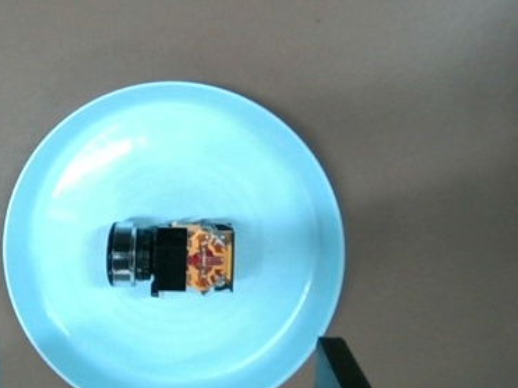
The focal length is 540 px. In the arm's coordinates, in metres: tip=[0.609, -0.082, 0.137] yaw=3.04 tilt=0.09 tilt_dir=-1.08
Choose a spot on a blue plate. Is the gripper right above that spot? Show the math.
Blue plate: pixel (67, 239)
Where the gripper would land: (181, 280)
Error right in the image ~ -0.066 m
Error up in the image ~ 0.017 m
Image right, in the arm's axes = (cos(yaw), sin(yaw)) = (cos(3.04), sin(3.04)) = (-0.995, 0.101)
Image up, in the arm's axes = (-sin(yaw), cos(yaw)) = (-0.101, -0.995)
Move = error right * image right + error up * image up = -0.066 * (-0.995, 0.101) + 0.017 * (-0.101, -0.995) = (0.064, -0.024) m
New position = tip + move = (0.609, -0.082) + (0.064, -0.024) = (0.673, -0.106) m
Length of the move = sqrt(0.064**2 + (-0.024)**2) = 0.068 m
Lined up (within 0.02 m)? 0.068 >= 0.02, so no
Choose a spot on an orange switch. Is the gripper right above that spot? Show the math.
Orange switch: pixel (175, 257)
Where the gripper would land: (181, 280)
Error right in the image ~ -0.003 m
Error up in the image ~ 0.012 m
Image right, in the arm's axes = (cos(yaw), sin(yaw)) = (cos(3.04), sin(3.04)) = (-0.995, 0.101)
Image up, in the arm's axes = (-sin(yaw), cos(yaw)) = (-0.101, -0.995)
Move = error right * image right + error up * image up = -0.003 * (-0.995, 0.101) + 0.012 * (-0.101, -0.995) = (0.002, -0.012) m
New position = tip + move = (0.609, -0.082) + (0.002, -0.012) = (0.611, -0.094) m
Length of the move = sqrt(0.002**2 + (-0.012)**2) = 0.012 m
Lined up (within 0.02 m)? 0.012 < 0.02, so yes
